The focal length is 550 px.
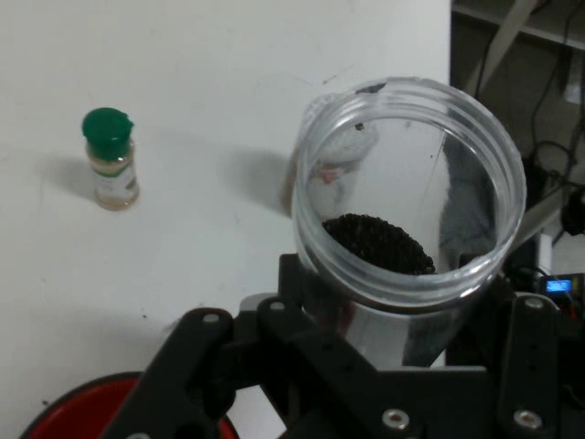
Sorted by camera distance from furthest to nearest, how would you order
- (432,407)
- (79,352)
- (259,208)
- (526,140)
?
(526,140) → (259,208) → (79,352) → (432,407)

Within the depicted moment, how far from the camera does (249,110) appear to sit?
0.588m

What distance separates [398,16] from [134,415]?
27.05 inches

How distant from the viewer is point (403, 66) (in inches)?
25.99

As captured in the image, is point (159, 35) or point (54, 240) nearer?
point (54, 240)

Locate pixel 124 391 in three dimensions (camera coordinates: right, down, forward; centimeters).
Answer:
(-11.6, 11.9, 38.5)

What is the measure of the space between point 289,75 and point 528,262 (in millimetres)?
782

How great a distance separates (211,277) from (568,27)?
3.621 feet

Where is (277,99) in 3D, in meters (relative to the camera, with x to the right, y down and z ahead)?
(-0.017, -0.131, 0.602)

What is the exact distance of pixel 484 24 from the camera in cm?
155.8

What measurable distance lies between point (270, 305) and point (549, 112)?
1454 mm

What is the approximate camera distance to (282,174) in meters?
0.557

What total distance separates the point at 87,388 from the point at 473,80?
1.176m

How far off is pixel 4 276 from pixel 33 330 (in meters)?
0.054

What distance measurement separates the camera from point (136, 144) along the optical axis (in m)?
0.543

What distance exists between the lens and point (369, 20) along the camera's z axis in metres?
0.689

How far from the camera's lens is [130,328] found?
45.9cm

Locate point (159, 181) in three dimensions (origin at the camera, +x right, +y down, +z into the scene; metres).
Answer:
(-0.128, -0.036, 0.529)

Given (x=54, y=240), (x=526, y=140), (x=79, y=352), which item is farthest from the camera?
(x=526, y=140)

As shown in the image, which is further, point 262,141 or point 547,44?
point 547,44

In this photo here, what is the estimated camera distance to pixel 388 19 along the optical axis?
0.695 m

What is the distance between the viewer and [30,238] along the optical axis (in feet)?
1.575

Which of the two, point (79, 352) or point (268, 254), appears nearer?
point (79, 352)
